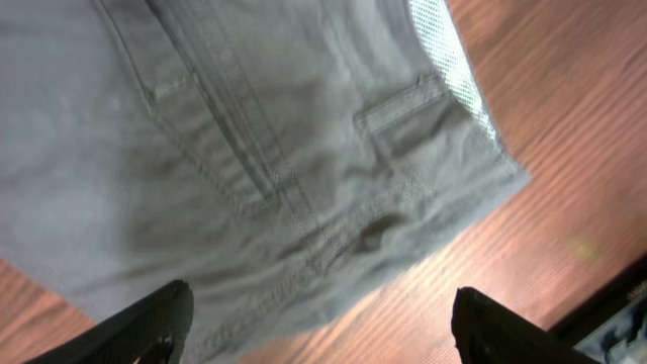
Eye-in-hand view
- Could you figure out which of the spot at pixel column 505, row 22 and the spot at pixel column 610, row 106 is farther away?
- Of the pair the spot at pixel column 505, row 22 and the spot at pixel column 610, row 106, the one farther out is the spot at pixel column 610, row 106.
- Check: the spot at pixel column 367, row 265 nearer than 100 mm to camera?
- No
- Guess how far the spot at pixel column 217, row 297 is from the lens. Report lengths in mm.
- The distance between the lens and the spot at pixel column 217, row 297 is 220 mm.
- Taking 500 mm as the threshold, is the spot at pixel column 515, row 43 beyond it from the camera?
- No
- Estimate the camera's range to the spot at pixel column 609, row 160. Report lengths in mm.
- Along the camera's viewing axis, the spot at pixel column 609, row 160 is 275 mm out.
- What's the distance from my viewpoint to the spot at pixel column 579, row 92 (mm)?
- The distance between the lens and the spot at pixel column 579, row 92 is 245 mm.
